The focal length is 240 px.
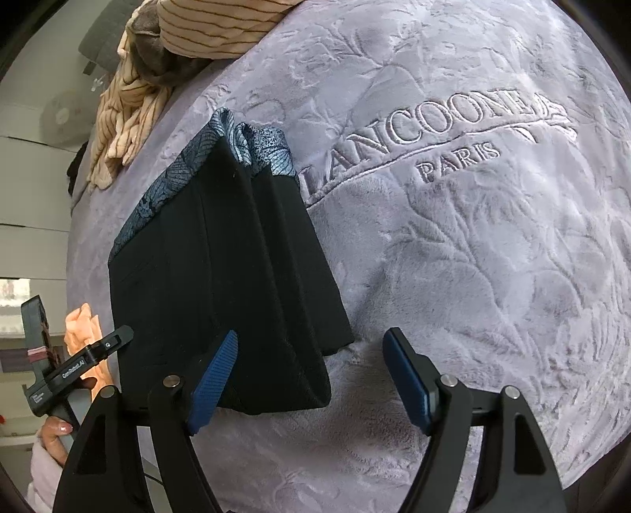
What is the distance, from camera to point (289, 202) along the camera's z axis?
5.58 inches

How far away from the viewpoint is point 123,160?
0.316 metres

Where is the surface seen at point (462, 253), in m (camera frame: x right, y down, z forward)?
(0.079, -0.009, 0.109)

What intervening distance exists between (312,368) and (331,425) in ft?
0.163

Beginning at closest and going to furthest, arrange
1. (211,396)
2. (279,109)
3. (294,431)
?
(211,396), (294,431), (279,109)

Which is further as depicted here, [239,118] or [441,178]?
[239,118]

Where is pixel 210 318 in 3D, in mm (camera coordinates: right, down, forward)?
(-59, 29, 134)

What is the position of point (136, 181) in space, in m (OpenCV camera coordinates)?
(-0.272, -0.137, 0.292)

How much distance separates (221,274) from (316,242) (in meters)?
0.058

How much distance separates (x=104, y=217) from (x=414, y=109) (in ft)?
1.771

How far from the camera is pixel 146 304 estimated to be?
17.9 centimetres

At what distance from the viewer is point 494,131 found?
0.334 ft

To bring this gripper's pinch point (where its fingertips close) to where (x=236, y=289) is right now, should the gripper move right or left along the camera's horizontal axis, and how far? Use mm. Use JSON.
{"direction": "left", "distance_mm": 41}

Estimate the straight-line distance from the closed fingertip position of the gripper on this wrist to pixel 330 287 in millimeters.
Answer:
29

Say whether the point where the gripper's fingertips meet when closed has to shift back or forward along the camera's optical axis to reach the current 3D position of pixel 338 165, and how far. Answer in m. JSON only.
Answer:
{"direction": "forward", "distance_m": 0.026}

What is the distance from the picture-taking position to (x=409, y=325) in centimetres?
11.6

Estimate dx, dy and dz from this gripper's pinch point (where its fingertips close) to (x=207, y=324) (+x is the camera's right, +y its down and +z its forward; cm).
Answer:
(-6.3, -0.3, 0.7)

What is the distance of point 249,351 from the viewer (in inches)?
4.65

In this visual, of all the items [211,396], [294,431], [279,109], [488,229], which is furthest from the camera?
[279,109]

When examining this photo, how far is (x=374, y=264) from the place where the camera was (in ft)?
0.455

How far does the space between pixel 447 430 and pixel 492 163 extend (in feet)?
0.456

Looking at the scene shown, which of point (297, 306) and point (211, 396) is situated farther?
point (297, 306)

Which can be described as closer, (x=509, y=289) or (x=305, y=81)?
(x=509, y=289)

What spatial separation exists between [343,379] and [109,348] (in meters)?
0.222

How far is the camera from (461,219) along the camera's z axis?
0.369ft

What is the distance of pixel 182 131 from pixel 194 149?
144 millimetres

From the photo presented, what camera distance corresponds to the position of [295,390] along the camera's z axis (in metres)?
0.107
